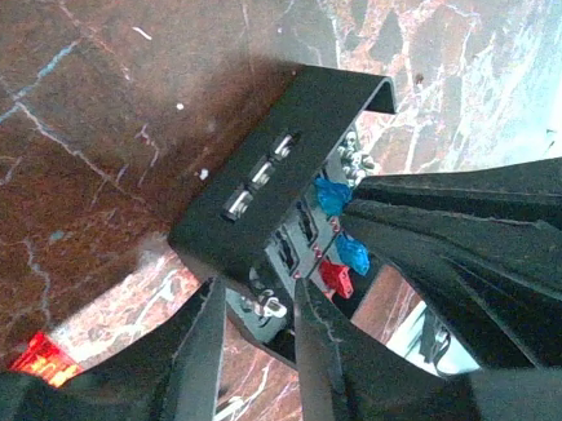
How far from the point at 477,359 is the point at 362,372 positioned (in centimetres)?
9.1

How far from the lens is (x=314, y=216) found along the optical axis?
174mm

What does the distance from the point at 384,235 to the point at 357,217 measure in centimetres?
1.0

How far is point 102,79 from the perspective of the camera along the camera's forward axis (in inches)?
4.79

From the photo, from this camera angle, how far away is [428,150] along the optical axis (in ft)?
1.036

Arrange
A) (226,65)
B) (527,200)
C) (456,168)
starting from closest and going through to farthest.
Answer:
1. (527,200)
2. (226,65)
3. (456,168)

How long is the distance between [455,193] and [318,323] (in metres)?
0.063

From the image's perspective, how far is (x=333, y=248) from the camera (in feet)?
0.633

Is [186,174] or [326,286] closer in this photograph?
[186,174]

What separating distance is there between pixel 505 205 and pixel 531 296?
2.4 centimetres

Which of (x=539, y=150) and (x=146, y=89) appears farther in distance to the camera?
(x=539, y=150)

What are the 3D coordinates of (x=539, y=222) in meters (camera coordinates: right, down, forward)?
(0.061, 0.003, 0.122)

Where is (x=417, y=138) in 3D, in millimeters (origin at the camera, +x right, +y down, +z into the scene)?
(79, -42, 298)

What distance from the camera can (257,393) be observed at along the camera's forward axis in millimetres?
234

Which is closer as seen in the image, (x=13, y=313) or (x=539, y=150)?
(x=13, y=313)

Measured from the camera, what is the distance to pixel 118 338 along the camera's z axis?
15.1cm

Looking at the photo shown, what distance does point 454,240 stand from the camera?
13.1 centimetres

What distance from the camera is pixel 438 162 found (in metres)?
0.339

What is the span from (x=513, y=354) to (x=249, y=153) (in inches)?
3.94

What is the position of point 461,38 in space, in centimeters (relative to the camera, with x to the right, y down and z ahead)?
(10.7, -10.2, 30.5)

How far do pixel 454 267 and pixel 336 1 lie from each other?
0.360 ft

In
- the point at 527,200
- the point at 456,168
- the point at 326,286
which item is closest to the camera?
the point at 527,200

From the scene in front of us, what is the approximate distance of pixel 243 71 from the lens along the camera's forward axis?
0.161m
